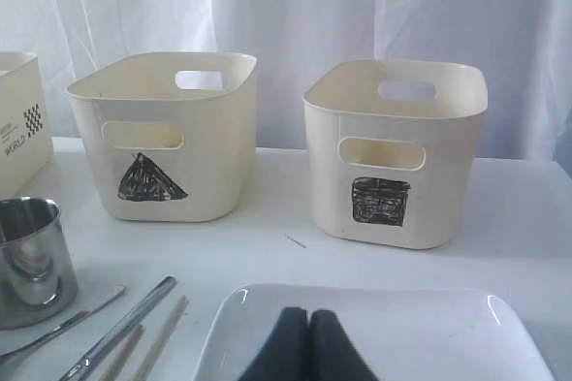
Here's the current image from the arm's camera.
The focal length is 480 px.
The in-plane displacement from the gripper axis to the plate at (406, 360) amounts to 8cm right and 17cm down.
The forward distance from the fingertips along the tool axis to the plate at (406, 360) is 21cm.
